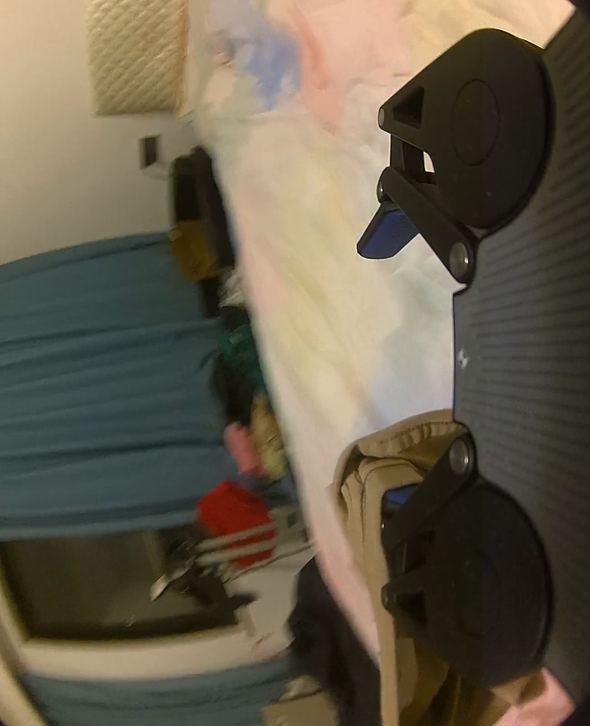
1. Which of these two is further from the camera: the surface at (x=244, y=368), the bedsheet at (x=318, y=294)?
the surface at (x=244, y=368)
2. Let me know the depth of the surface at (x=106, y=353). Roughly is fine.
about 5 ft
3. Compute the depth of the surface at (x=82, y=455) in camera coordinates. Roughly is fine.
about 5 ft
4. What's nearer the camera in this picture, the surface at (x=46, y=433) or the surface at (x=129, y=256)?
the surface at (x=46, y=433)
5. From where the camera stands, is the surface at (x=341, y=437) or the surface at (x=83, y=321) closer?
the surface at (x=341, y=437)
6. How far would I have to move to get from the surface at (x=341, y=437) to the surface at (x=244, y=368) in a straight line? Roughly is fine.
about 3 ft
